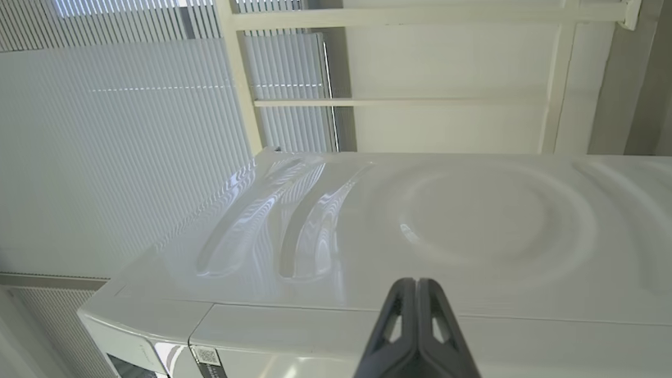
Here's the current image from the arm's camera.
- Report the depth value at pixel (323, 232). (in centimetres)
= 42.4
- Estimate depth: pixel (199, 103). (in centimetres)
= 117.3
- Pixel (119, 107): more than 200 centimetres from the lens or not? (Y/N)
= N.
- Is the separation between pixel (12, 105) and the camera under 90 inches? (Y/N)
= Y.
